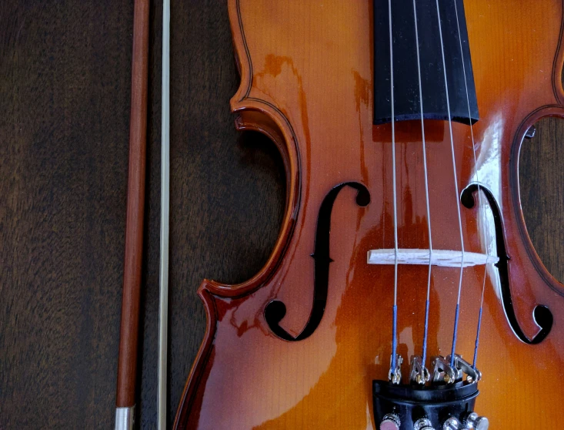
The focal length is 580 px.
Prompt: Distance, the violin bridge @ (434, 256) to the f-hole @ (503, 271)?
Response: 0.030 m

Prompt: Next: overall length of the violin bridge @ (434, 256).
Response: 0.044 m

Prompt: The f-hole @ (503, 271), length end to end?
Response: 0.060 m

